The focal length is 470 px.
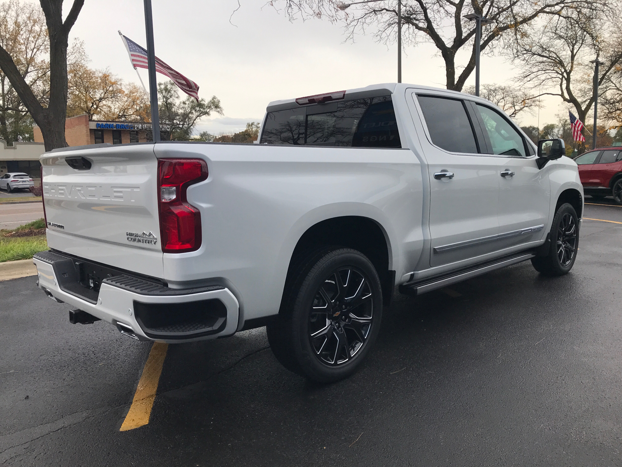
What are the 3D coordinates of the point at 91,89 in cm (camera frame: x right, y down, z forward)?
(-2474, -1622, 5347)

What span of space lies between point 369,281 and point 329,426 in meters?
0.98

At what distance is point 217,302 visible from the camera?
237cm

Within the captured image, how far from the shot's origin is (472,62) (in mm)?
20859

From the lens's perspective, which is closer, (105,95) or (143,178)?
(143,178)

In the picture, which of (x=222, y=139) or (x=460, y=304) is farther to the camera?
(x=222, y=139)

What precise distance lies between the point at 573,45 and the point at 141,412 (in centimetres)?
3392

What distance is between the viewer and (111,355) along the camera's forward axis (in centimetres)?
362

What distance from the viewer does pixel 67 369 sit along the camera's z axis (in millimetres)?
3361

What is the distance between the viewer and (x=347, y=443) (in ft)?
8.07

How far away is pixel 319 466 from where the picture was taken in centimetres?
228

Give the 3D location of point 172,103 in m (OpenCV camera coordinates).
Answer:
(-15.72, -14.80, 53.88)

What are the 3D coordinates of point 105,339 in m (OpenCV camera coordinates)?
(-1.71, 0.88, 3.95)

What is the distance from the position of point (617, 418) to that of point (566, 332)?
4.48 feet

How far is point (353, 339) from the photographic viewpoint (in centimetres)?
325

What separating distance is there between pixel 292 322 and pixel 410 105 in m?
2.00

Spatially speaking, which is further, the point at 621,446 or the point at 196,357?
the point at 196,357

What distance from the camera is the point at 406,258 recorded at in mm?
3480

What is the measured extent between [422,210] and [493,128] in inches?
62.4

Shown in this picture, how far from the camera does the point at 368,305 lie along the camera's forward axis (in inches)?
128

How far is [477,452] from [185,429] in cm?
154

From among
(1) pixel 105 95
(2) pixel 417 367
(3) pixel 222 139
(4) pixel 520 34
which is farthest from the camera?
(1) pixel 105 95

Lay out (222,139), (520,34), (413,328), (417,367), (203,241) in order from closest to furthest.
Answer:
(203,241), (417,367), (413,328), (222,139), (520,34)
